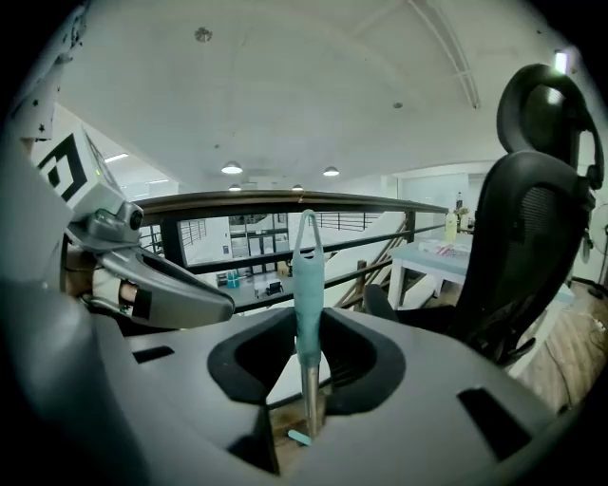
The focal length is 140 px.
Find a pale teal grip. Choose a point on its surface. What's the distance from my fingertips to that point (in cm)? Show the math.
Where the fingertips would meet: pixel (299, 305), depth ≈ 10.7 cm
Pale teal grip: pixel (309, 272), depth ≈ 9.8 cm
Forward = object depth − fingertip depth = 9.8 − 10.7 = -0.9 cm
Right of the fingertips ≈ 0.8 cm
Down from the fingertips ≈ -2.9 cm
Straight-line distance = √(forward² + right² + down²) = √((-0.9)² + 0.8² + (-2.9)²) = 3.1 cm
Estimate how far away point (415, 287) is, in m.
1.196
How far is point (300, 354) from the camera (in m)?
0.108
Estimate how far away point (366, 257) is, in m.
3.037
